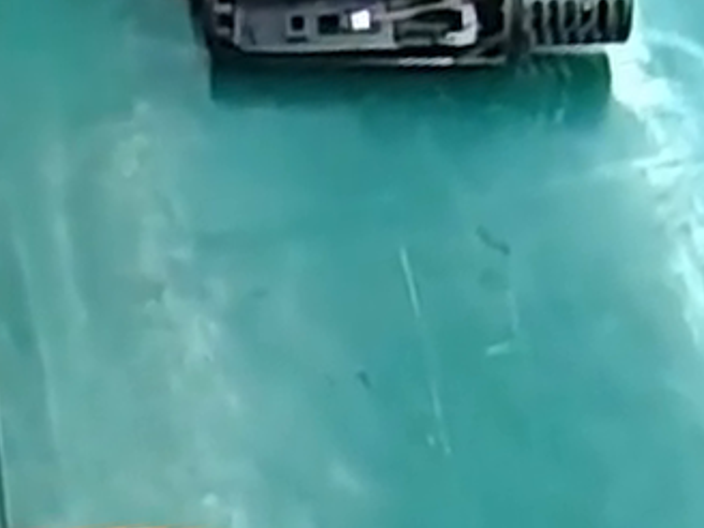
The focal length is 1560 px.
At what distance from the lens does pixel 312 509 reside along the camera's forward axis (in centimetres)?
38.0

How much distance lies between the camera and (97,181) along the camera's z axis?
0.439 m

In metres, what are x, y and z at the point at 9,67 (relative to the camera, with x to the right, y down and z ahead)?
(-0.103, -0.059, 0.465)

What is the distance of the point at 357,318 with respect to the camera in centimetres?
41.0

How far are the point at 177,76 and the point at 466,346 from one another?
125mm

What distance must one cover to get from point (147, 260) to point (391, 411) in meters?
0.079

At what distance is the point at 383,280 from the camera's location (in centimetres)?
41.8

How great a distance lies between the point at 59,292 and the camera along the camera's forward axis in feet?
1.367

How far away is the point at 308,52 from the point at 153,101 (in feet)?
0.157

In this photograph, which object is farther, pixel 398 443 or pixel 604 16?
pixel 604 16

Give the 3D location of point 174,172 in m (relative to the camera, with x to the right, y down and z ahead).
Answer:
(-0.050, -0.026, 0.438)

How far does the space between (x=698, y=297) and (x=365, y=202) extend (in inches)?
3.70

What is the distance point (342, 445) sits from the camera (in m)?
0.387

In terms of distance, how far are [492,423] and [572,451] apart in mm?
21

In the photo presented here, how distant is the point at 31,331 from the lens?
408 mm

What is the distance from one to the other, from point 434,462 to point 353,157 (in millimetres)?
103

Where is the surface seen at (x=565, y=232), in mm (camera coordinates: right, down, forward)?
(58, -8, 432)

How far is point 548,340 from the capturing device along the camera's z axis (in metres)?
0.410

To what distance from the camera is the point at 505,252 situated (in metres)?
0.426
